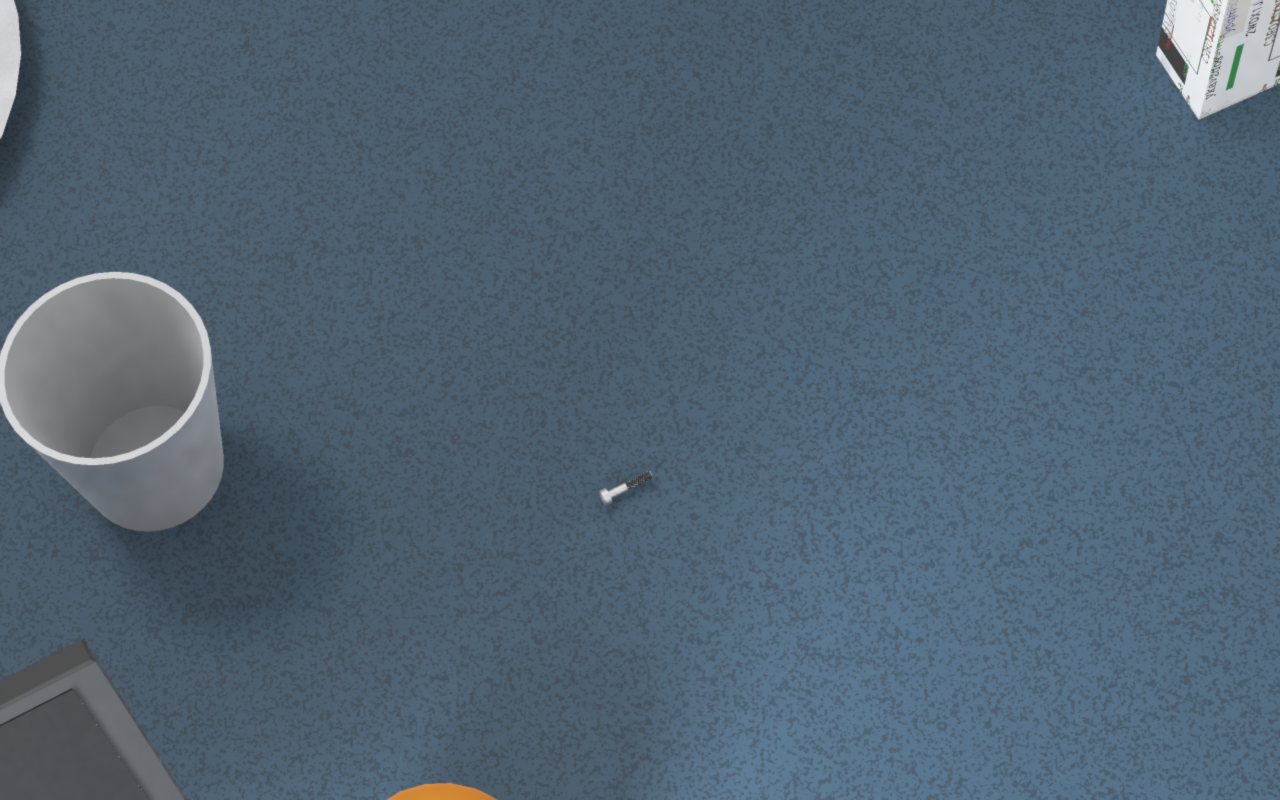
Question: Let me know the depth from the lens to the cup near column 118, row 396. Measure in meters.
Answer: 1.25

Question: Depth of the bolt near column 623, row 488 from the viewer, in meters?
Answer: 1.23

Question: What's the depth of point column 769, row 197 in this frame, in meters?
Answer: 1.30

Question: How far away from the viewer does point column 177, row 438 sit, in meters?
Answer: 1.16

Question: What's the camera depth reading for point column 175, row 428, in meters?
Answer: 1.15

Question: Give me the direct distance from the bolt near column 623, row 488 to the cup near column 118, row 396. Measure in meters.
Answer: 0.23

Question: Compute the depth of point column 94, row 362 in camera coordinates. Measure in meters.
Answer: 1.22

